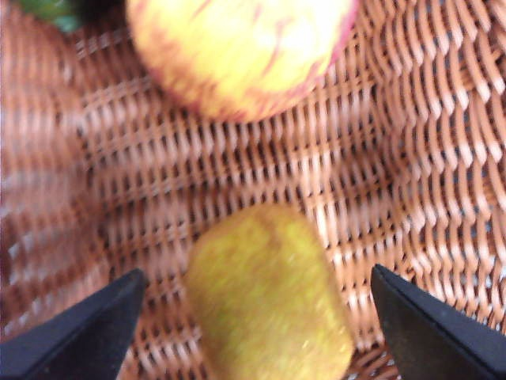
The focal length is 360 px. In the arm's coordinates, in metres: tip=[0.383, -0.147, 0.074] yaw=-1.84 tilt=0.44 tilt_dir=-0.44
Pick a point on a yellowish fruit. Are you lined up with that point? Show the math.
Yellowish fruit: at (269, 297)
Spot straight below the gripper: (261, 276)
Offset right in the picture ≈ 0.001 m
Offset up in the picture ≈ -0.005 m
Picture right, in the arm's axes = (cos(yaw), sin(yaw)) = (cos(-1.84), sin(-1.84)) = (-0.266, -0.964)
Picture up, in the arm's axes = (-sin(yaw), cos(yaw)) = (0.964, -0.266)
Move = offset right × picture right + offset up × picture up = 0.001 × (-0.266, -0.964) + (-0.005) × (0.964, -0.266) = (-0.005, 0.000) m
New position = tip + move = (0.383, -0.147) + (-0.005, 0.000) = (0.378, -0.147) m
Distance to move = √((-0.005)² + 0.000²) = 0.005 m
Lined up (within 0.02 m)? 0.005 < 0.02, so yes
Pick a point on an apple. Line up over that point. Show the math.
Apple: at (238, 51)
Spot straight below the gripper: (261, 276)
Offset right in the picture ≈ -0.008 m
Offset up in the picture ≈ 0.064 m
Picture right, in the arm's axes = (cos(yaw), sin(yaw)) = (cos(-1.84), sin(-1.84)) = (-0.266, -0.964)
Picture up, in the arm's axes = (-sin(yaw), cos(yaw)) = (0.964, -0.266)
Move = offset right × picture right + offset up × picture up = -0.008 × (-0.266, -0.964) + 0.064 × (0.964, -0.266) = (0.064, -0.009) m
New position = tip + move = (0.383, -0.147) + (0.064, -0.009) = (0.447, -0.156) m
Distance to move = √(0.064² + (-0.009)²) = 0.065 m
Lined up already (within 0.02 m)? 0.065 ≥ 0.02, so no
